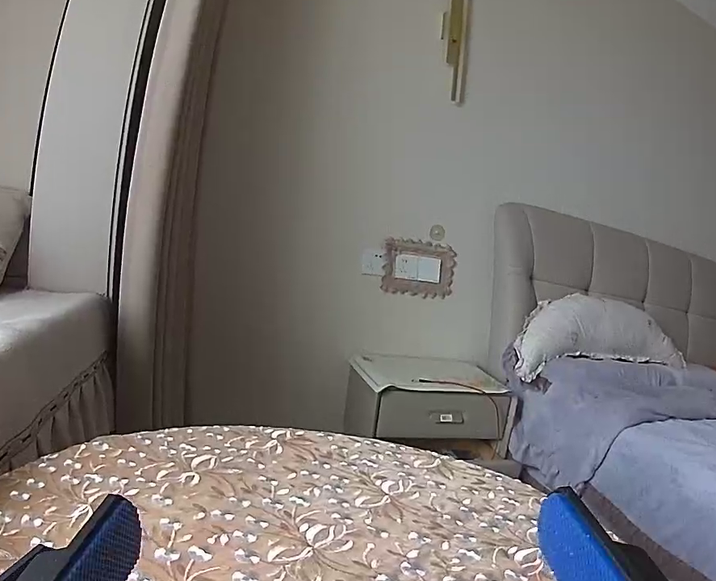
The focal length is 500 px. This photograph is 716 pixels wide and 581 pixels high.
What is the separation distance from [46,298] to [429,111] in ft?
4.483

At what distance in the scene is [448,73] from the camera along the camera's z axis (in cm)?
169.8

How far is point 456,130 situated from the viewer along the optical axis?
5.678 ft

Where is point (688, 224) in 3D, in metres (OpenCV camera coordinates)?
(1.610, -0.383, 2.037)

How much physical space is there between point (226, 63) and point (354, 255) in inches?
31.59

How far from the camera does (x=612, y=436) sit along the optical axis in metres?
1.093

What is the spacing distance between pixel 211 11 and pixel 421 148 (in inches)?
33.76

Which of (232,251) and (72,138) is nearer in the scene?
(72,138)

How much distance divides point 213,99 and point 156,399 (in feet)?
3.243

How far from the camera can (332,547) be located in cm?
43.7

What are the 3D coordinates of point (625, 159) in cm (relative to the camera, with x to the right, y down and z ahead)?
(116.5, -61.3, 191.2)

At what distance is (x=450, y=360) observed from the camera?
70.84 inches

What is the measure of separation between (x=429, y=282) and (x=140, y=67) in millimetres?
1182

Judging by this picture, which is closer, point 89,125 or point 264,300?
point 89,125

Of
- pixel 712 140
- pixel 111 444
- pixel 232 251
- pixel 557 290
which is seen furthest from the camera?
pixel 712 140

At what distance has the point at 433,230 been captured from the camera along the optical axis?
1.753 meters

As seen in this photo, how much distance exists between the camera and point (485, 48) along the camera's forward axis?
1.718 meters

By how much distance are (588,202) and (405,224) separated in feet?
2.670

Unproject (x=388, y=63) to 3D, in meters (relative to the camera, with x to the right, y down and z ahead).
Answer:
(0.113, -0.818, 1.647)

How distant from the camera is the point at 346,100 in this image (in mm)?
1630

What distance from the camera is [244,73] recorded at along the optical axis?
1537 millimetres

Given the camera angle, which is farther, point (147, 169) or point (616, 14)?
point (616, 14)

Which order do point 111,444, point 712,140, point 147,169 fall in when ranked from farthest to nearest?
point 712,140
point 147,169
point 111,444
